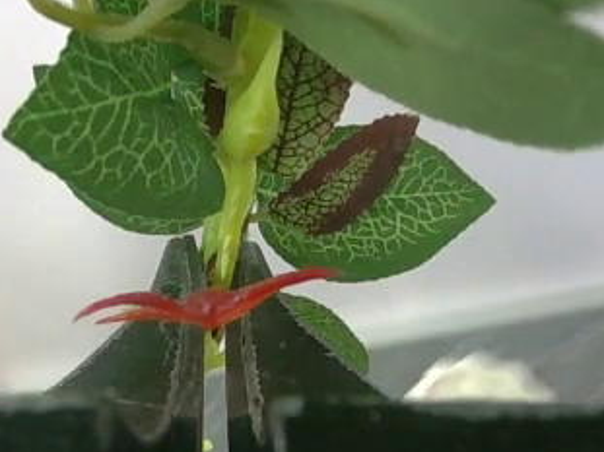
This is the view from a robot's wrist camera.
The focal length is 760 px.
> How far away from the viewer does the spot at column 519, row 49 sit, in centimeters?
8.0cm or so.
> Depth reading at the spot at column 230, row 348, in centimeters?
It's 9.9cm away.
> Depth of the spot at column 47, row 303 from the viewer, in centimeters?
The depth is 66.2cm.
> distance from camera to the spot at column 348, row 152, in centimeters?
About 13.5cm from the camera.
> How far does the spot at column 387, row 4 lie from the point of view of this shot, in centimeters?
The spot at column 387, row 4 sits about 8.3cm away.
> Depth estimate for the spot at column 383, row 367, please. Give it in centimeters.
About 71.0cm.
